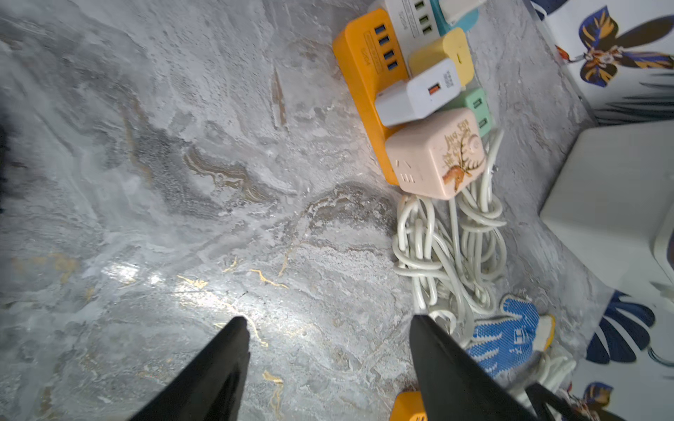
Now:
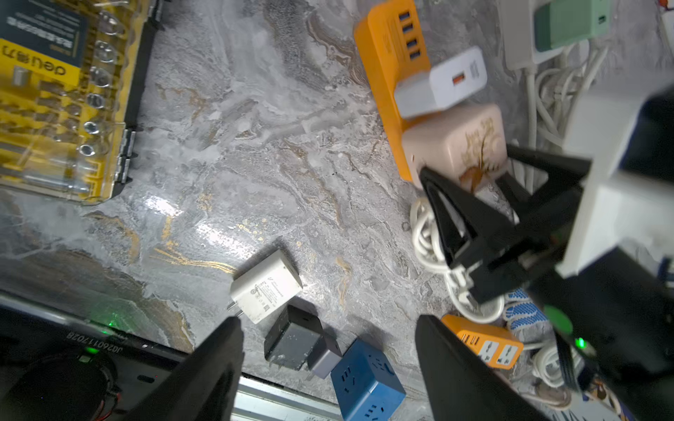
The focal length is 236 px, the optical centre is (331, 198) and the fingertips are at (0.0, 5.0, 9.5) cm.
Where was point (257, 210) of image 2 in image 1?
[158, 352]
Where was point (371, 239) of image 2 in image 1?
[301, 344]
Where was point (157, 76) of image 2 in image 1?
[9, 250]
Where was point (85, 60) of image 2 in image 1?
out of view
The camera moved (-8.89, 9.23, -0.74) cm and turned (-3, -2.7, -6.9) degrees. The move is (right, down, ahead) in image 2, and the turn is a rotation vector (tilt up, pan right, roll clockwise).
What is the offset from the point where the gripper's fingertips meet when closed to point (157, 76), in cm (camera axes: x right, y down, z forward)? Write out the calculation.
Match in image 1: (9, 250)
Lens distortion: small, but non-square pixels can throw off triangulation
Estimated depth: about 19.3 cm
Right of the camera: about -14.3 cm
Down from the camera: about -9.4 cm
Offset = (right, down, depth) - fingertips = (-14.3, -9.4, 19.3) - (0.0, 5.0, 9.5) = (-14.3, -14.4, 9.8) cm
Is that point where the fingertips would close? no
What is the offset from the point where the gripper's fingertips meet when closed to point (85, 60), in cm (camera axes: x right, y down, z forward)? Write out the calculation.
Match in image 1: out of view, so can't triangulate
Estimated depth: about 15.1 cm
Right of the camera: about -15.8 cm
Down from the camera: about -8.3 cm
Offset = (right, down, depth) - fingertips = (-15.8, -8.3, 15.1) - (0.0, 5.0, 9.5) = (-15.8, -13.3, 5.6) cm
Is that point where the fingertips would close? no
